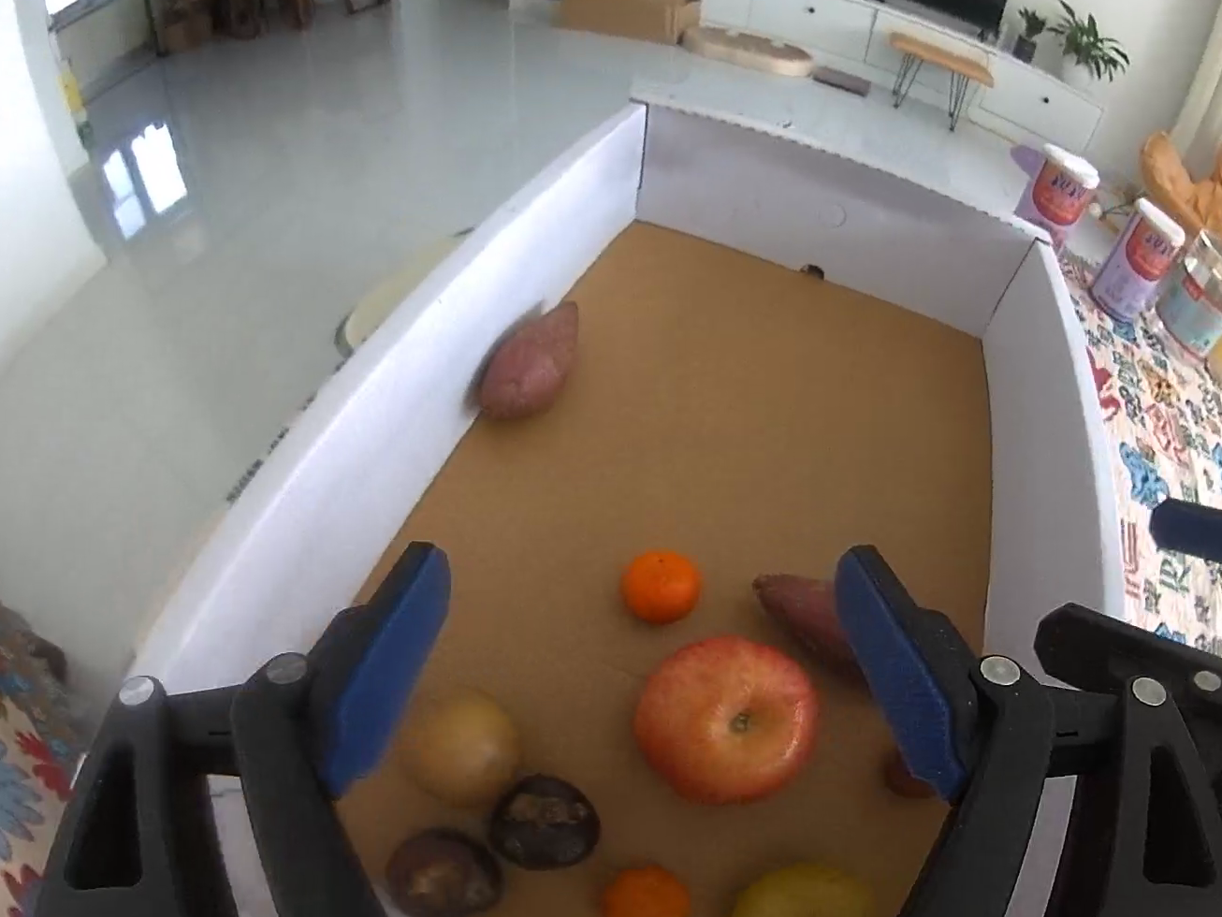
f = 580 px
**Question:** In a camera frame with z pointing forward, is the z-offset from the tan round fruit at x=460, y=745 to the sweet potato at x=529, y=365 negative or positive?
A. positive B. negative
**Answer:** A. positive

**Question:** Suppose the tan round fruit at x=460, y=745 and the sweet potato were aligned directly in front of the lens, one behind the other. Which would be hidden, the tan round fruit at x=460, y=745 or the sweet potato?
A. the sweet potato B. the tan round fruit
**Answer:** A. the sweet potato

